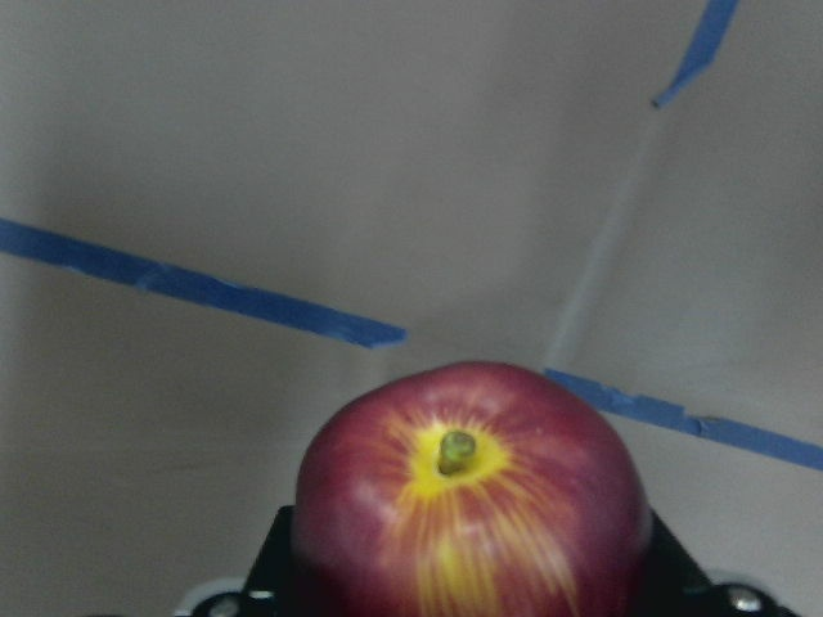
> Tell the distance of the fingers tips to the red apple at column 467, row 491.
Approximately 0.040 m.
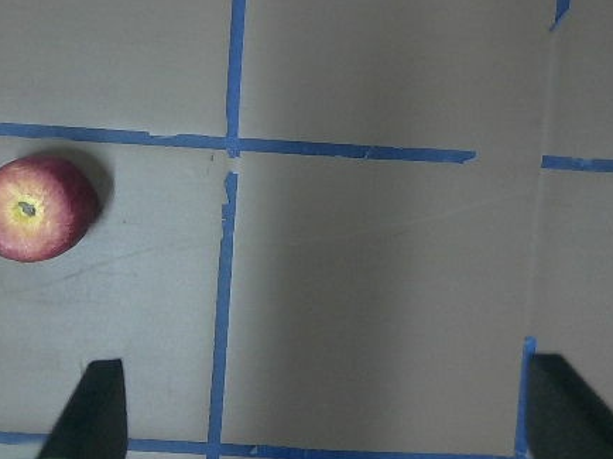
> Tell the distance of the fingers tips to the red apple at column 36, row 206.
Approximately 0.327 m.
